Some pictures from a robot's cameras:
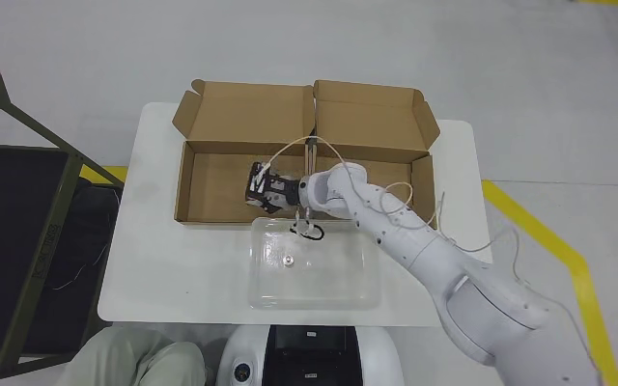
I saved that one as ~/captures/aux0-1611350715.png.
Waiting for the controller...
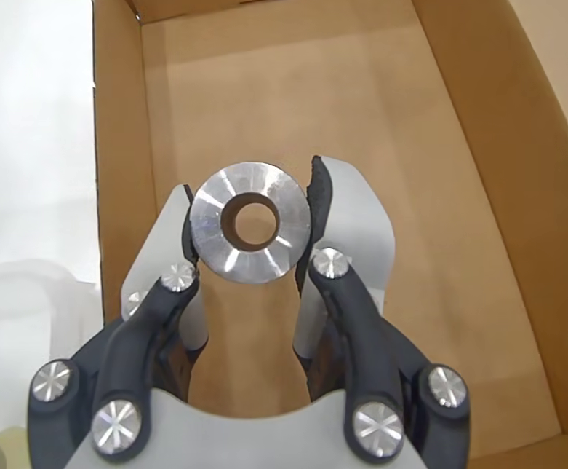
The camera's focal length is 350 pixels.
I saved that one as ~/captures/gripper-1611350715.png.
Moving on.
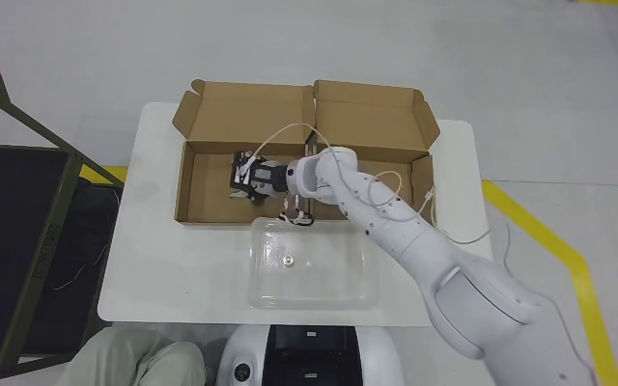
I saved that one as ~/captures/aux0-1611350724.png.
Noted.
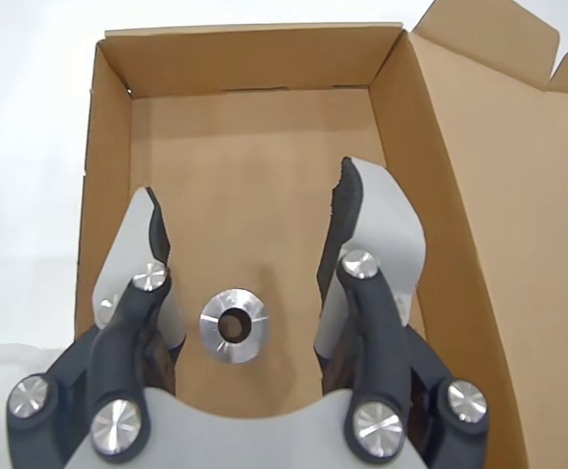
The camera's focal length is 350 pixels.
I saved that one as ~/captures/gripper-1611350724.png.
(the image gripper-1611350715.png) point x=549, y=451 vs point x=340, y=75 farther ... point x=340, y=75
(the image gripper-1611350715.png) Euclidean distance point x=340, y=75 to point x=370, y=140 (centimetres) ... 5.2
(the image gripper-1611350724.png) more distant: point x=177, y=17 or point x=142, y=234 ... point x=177, y=17
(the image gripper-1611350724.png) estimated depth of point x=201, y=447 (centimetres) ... 6.0
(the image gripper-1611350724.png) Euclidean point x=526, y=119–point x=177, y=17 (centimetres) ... 32.1
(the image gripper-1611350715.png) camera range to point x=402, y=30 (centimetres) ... 23.5
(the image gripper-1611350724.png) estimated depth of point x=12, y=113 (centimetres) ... 25.6
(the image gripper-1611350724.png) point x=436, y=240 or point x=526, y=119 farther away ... point x=526, y=119
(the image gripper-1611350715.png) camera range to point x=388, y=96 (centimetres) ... 22.6
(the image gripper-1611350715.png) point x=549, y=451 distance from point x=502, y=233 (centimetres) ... 11.2
